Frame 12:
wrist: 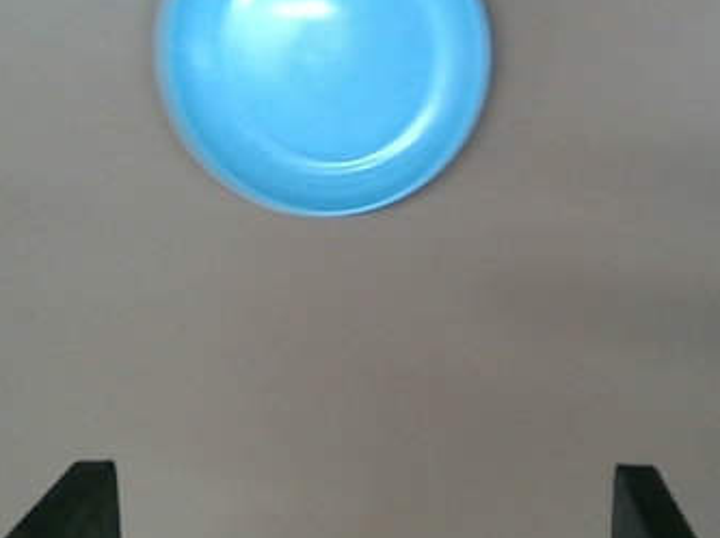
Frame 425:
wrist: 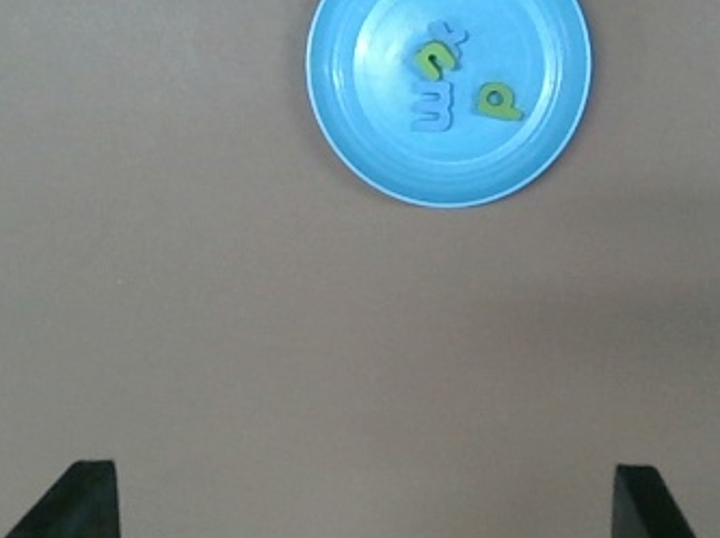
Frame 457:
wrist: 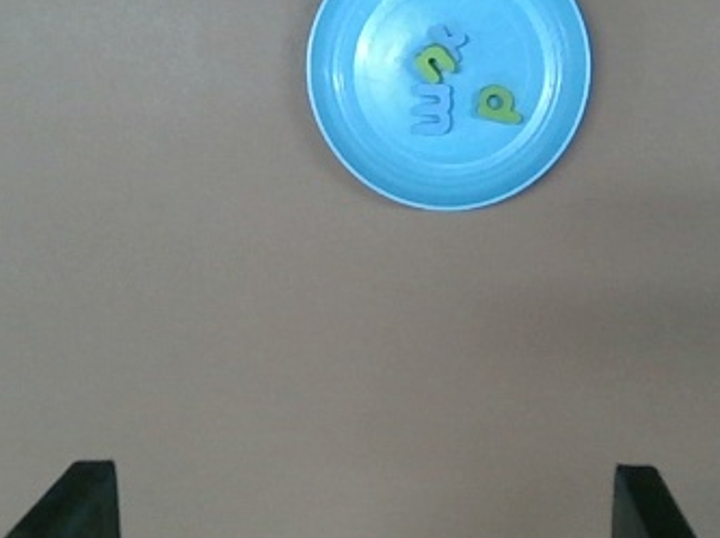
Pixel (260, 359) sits 25.8 in from the camera.
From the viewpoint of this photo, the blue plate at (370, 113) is 23.8 in away.
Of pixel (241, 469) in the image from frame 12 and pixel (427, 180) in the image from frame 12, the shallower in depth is pixel (427, 180) in the image from frame 12.
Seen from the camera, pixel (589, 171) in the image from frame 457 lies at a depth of 23.7 in.
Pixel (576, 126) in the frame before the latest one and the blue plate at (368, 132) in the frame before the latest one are 6.0 in apart.
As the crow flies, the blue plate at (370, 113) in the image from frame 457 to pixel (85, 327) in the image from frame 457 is 10.8 in.
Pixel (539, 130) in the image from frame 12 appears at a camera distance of 20.8 in.
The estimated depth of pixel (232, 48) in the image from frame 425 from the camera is 23.9 in.
